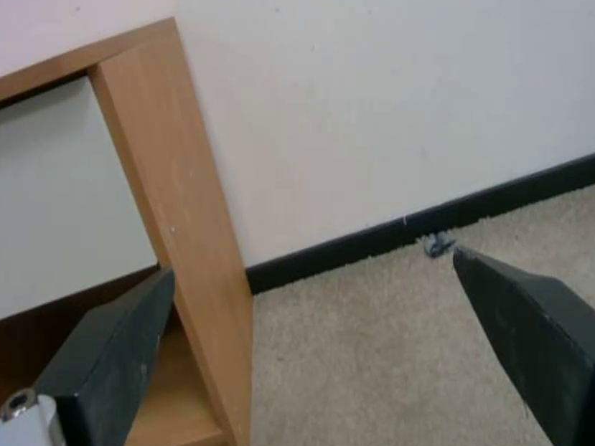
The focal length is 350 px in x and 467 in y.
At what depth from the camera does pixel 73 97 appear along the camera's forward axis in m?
0.308

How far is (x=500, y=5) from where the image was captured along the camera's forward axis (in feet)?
2.202

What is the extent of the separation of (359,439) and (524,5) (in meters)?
0.667

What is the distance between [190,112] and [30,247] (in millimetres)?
303

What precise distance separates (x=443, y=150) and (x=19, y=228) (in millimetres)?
733

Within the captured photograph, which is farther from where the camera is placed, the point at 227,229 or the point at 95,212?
the point at 227,229

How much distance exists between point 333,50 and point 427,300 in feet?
1.290

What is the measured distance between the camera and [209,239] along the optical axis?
1.851 ft

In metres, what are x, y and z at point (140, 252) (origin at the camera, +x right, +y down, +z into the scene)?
(-0.171, 0.024, 0.374)

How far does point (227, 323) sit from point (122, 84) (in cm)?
31.4

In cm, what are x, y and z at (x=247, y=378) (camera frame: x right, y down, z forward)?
(-8.7, 20.4, 60.3)

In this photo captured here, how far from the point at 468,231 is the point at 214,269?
1.852ft

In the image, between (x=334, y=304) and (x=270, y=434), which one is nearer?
(x=270, y=434)

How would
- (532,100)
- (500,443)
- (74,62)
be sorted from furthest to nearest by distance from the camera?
(532,100) > (500,443) > (74,62)

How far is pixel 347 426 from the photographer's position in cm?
51.7

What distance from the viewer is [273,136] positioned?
0.697 m

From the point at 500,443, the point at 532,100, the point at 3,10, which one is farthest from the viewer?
the point at 532,100

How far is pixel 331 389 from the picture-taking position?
0.569 metres

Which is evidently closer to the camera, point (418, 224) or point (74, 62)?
point (74, 62)

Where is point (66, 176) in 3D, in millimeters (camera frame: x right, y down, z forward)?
(-225, -34, 332)

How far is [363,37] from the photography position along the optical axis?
65.8 centimetres

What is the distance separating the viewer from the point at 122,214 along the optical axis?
356mm

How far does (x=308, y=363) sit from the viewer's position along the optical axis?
0.618 metres
